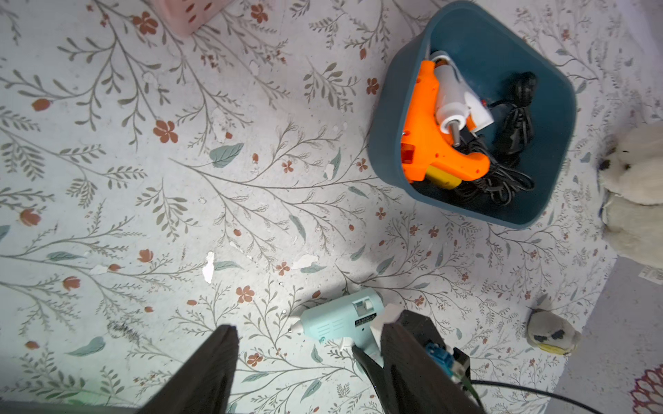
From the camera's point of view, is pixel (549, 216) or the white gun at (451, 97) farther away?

I think pixel (549, 216).

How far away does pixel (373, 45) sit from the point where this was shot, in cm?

The depth is 24.5 cm.

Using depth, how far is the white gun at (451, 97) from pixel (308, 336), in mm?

Looks like 269 mm.

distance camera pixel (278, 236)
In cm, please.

About 24.6 cm.

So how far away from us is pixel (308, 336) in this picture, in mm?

It's 256 mm away.

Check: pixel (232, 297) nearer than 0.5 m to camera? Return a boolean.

True

